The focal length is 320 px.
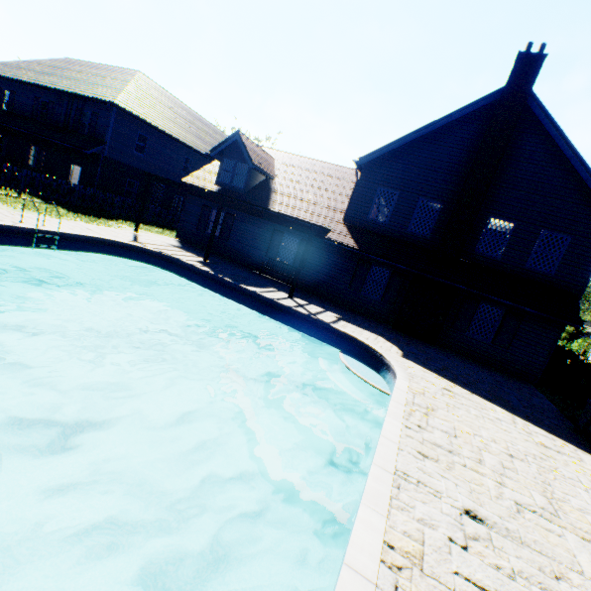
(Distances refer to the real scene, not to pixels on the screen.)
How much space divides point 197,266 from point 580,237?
15.5m

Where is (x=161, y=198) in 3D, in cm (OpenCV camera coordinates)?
(-1164, -835, 2757)

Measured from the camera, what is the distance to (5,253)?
10194 millimetres

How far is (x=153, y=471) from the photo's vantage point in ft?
20.1

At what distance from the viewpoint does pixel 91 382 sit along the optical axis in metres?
8.05

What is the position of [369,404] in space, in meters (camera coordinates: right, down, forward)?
(1.97, 2.90, 8.45)

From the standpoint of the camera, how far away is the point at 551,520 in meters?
4.49

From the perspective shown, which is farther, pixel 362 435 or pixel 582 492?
pixel 362 435

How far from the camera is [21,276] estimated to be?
35.5 feet

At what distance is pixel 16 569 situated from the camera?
160 inches

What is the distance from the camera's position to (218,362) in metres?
11.4

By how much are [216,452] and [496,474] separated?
17.9ft

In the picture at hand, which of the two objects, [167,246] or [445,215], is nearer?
[445,215]

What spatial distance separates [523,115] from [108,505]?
59.8 ft

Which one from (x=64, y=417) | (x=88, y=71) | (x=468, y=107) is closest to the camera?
(x=64, y=417)

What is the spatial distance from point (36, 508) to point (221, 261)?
13.5m

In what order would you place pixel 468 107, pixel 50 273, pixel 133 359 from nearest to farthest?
pixel 133 359 → pixel 50 273 → pixel 468 107

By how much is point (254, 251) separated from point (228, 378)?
9486 millimetres

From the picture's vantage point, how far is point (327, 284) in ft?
54.0

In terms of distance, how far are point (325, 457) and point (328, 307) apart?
26.7 ft

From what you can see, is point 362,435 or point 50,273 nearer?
point 362,435

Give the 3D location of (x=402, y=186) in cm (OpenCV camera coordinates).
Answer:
(500, -509, 1490)

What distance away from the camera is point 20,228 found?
10273 millimetres
